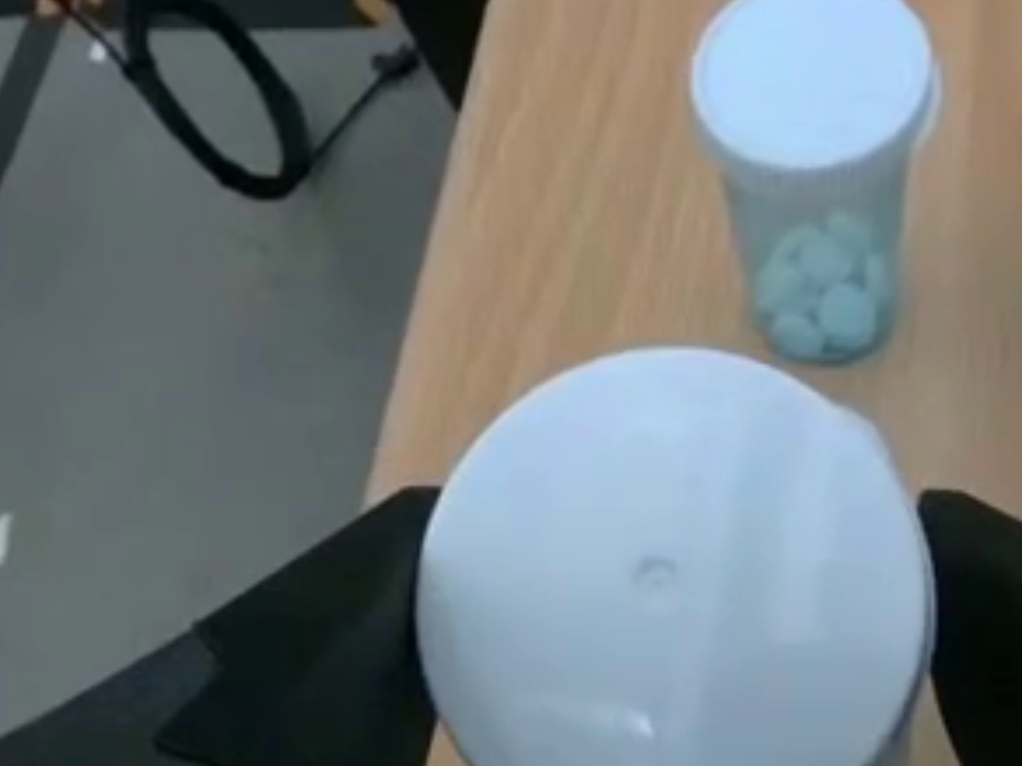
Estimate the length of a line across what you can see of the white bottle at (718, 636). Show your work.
Actual size ≈ 3.7 cm
Edges: (419, 614), (928, 653)
Size in pixels = √((928 - 419)² + (653 - 614)²) = 510 px
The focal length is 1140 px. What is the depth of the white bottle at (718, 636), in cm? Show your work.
Distance = focal length × actual size / size in pixels = 1140 × 3.7 / 510 = 8.3 cm
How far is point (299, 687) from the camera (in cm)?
6.9
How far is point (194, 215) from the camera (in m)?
1.46
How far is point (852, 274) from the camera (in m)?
0.15
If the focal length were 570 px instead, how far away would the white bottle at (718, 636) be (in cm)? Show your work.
Distance = focal length × actual size / size in pixels = 570 × 3.7 / 510 = 4.1 cm
